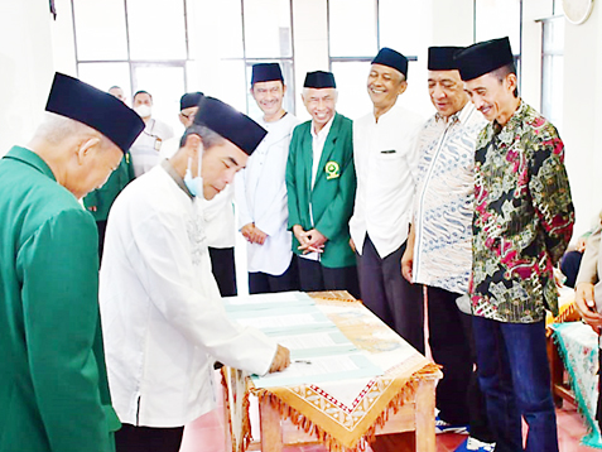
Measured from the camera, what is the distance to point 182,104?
406 centimetres

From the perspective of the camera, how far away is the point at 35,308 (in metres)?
1.22

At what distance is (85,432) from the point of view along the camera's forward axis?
51.5 inches

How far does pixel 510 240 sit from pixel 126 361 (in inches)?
52.2

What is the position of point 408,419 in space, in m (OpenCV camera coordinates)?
(0.31, 0.55, 1.91)

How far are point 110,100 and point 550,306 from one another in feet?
5.34

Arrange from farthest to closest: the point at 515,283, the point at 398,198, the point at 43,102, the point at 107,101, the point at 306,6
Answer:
the point at 306,6 → the point at 43,102 → the point at 398,198 → the point at 515,283 → the point at 107,101

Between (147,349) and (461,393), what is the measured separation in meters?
1.75

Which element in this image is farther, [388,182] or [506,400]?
[388,182]

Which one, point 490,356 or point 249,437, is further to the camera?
point 490,356

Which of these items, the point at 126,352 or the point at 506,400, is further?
the point at 506,400

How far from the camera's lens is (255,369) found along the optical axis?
186 centimetres

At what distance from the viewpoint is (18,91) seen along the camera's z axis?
180 inches

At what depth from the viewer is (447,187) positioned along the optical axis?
2707 mm

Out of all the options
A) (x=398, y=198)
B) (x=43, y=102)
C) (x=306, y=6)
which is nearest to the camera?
(x=398, y=198)

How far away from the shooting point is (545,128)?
7.37ft

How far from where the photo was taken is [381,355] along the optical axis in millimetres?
2016

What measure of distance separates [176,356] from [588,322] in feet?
4.08

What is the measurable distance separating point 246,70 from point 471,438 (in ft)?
33.7

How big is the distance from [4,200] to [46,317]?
9.5 inches

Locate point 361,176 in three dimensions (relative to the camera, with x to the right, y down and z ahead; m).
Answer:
(0.30, -0.25, 3.36)

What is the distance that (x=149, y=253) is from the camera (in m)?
1.76

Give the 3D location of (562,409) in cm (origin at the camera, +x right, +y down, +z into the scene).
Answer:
(131, 92, 333)
